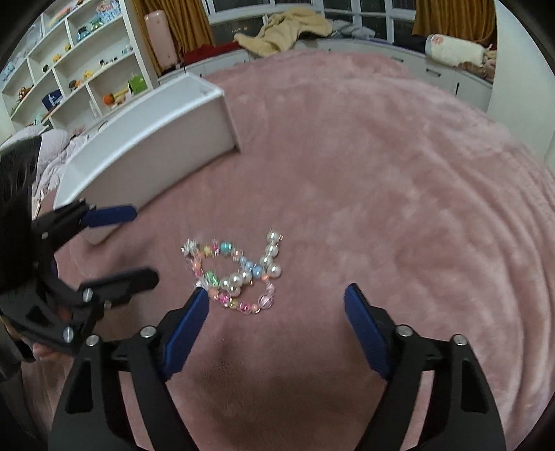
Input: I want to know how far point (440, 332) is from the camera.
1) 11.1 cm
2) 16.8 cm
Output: 1)
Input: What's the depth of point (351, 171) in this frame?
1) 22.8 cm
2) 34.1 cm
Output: 1)
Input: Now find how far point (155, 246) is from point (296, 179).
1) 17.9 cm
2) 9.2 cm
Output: 1)
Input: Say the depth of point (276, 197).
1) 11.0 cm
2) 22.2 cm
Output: 2)
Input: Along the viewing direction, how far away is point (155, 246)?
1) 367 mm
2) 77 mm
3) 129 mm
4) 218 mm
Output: 4)
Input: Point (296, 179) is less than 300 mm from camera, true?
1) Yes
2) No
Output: 1)
